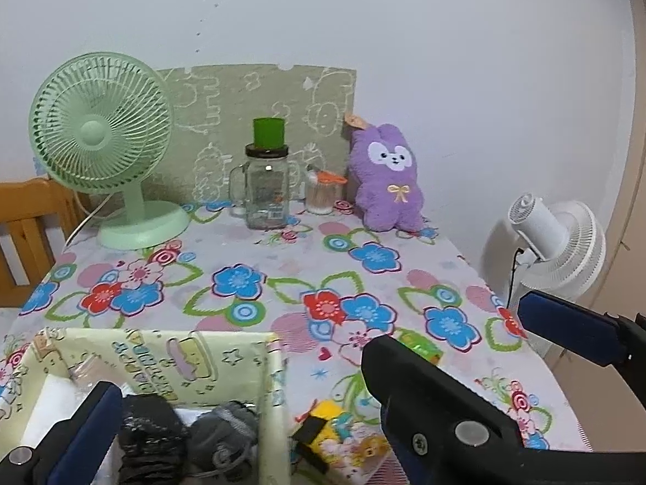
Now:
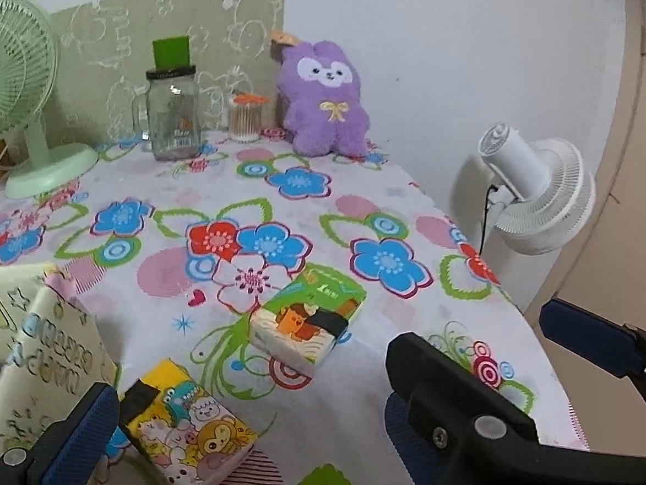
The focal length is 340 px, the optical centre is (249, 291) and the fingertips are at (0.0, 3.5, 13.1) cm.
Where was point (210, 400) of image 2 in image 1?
[361, 424]
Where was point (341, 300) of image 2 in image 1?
[429, 356]
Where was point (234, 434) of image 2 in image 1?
[381, 444]
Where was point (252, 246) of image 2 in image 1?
[354, 313]
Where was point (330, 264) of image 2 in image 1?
[412, 328]
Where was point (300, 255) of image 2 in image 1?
[390, 321]
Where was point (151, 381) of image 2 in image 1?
[319, 414]
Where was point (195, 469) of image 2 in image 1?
[361, 468]
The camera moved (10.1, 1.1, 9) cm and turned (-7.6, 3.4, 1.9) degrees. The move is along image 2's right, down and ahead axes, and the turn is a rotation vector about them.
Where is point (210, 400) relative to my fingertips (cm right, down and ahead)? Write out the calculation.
Match in image 1: (361, 424)
Lens distortion: too large to triangulate
Depth by eye ≈ 18.0 cm
Right of the camera ≈ -2.2 cm
Down from the camera ≈ 6.0 cm
From the fingertips = (right, down, depth) - fingertips = (-2.2, 6.0, 18.0) - (0.0, 3.5, 13.1) = (-2.2, 2.5, 4.9) cm
Between the fingers? no
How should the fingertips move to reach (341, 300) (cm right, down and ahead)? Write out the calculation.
Match in image 1: (429, 356)
Lens distortion: too large to triangulate
Depth by eye ≈ 22.9 cm
Right of the camera = (x - centre x) × depth / focal length = (341 - 249) × 22.9 / 340 = 6.2 cm
Down from the camera = (y - centre y) × depth / focal length = (300 - 291) × 22.9 / 340 = 0.6 cm
From the fingertips = (right, down, depth) - fingertips = (6.2, 0.6, 22.9) - (0.0, 3.5, 13.1) = (6.2, -2.9, 9.8) cm
Between the fingers? no
